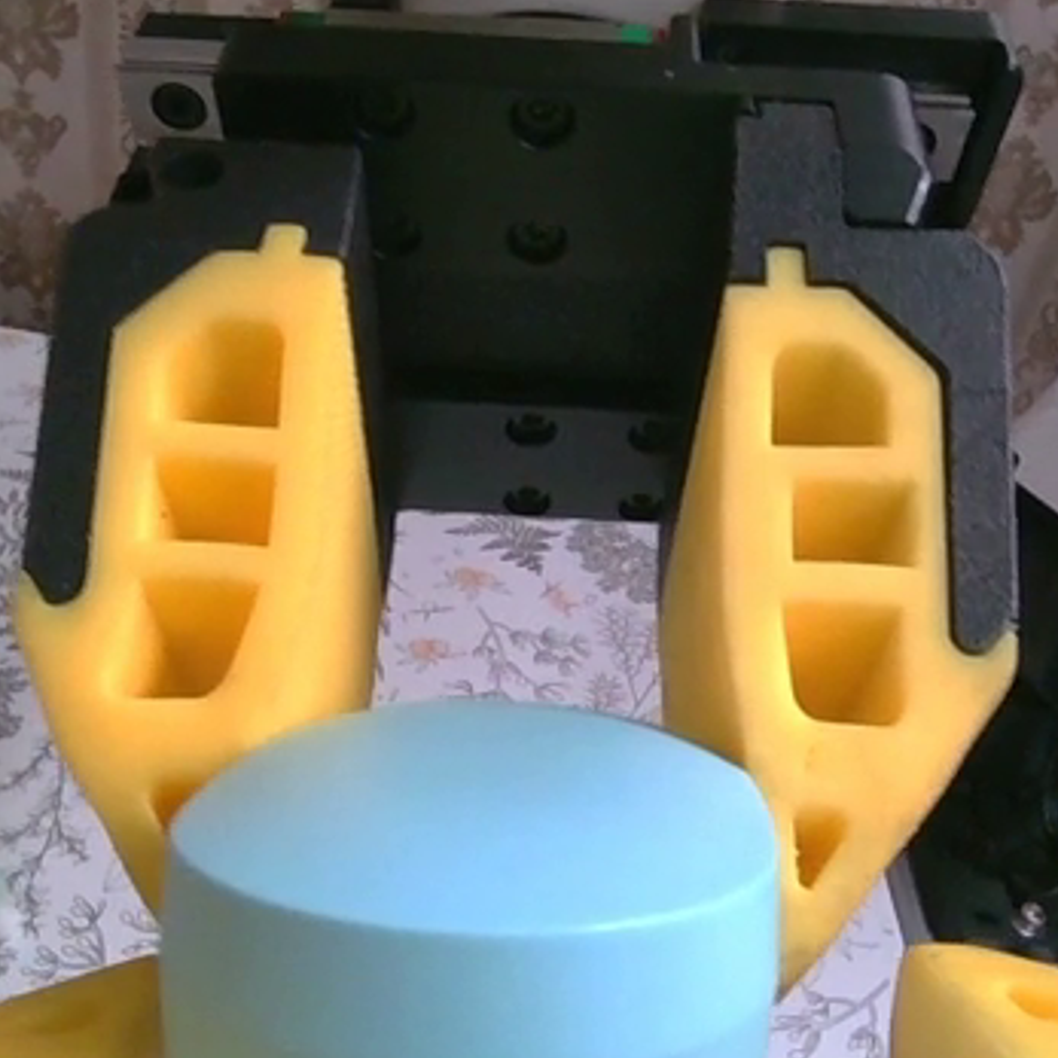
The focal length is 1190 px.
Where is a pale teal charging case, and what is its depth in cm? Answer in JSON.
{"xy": [468, 955], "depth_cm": 5.8}
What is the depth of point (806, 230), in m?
0.108
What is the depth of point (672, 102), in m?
0.115
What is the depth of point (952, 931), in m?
0.450
